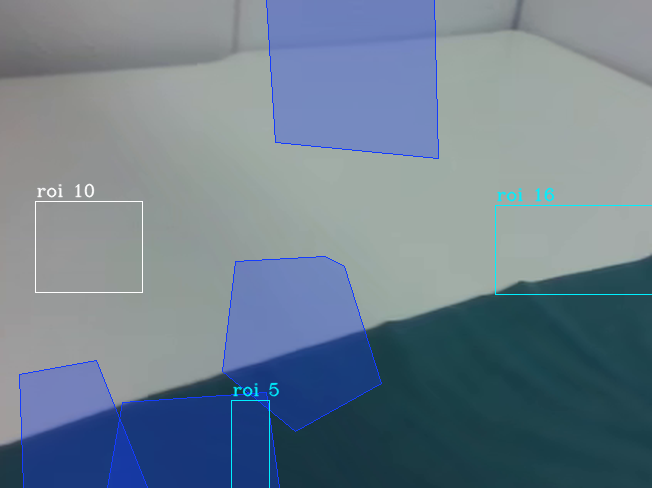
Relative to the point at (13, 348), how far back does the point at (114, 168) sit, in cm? 20 cm
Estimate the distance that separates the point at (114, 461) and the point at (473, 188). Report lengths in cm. 40 cm
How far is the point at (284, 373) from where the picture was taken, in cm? 48 cm
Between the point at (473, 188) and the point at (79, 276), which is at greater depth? the point at (473, 188)
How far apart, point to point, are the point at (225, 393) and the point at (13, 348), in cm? 11 cm
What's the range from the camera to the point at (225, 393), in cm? 46 cm
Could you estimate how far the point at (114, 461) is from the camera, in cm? 41 cm
